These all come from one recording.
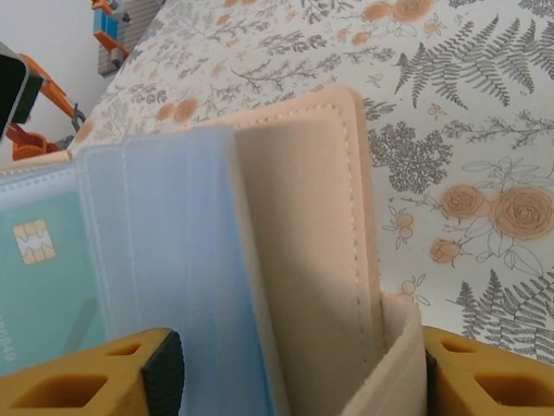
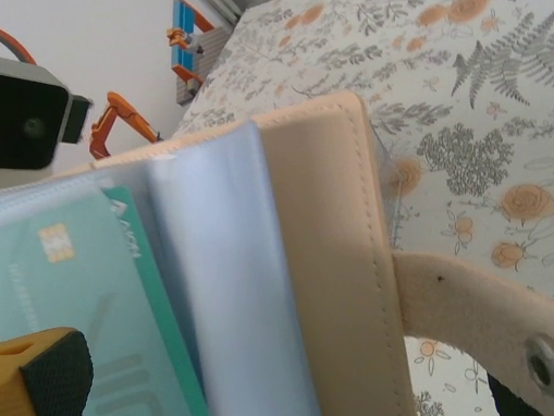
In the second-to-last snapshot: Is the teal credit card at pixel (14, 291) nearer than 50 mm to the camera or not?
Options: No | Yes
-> No
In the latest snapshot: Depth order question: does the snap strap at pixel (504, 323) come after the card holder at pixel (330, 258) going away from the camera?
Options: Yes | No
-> No
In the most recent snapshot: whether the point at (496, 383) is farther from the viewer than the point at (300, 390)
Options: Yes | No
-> No
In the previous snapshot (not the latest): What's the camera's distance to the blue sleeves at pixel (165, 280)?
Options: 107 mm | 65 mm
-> 107 mm
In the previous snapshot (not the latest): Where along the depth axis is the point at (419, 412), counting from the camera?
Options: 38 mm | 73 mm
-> 73 mm
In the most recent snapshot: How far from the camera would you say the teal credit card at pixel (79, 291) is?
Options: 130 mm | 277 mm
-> 130 mm
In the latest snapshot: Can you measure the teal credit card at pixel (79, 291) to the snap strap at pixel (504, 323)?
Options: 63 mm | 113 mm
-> 113 mm
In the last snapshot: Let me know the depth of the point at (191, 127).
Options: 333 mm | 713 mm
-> 713 mm
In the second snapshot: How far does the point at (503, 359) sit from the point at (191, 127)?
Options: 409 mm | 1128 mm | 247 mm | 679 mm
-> 679 mm
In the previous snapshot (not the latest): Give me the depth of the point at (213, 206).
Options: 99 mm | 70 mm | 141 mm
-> 99 mm
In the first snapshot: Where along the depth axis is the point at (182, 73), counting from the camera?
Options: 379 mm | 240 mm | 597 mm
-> 597 mm
